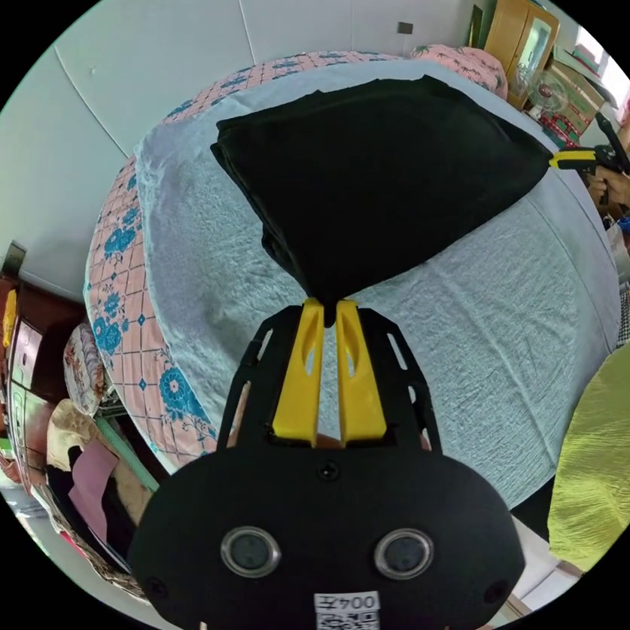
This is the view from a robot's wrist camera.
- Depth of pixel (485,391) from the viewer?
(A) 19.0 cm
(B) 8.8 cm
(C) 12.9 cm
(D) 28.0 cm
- (A)
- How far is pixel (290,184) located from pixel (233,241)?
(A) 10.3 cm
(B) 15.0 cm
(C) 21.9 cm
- (A)
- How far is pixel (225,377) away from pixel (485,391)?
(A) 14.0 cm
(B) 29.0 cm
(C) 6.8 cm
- (B)
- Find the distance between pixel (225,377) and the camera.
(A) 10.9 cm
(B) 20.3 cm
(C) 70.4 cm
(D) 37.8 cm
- (B)
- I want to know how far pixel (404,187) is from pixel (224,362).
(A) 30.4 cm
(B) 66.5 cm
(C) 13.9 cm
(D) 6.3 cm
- (A)
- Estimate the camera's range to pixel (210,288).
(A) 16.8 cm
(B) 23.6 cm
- (B)
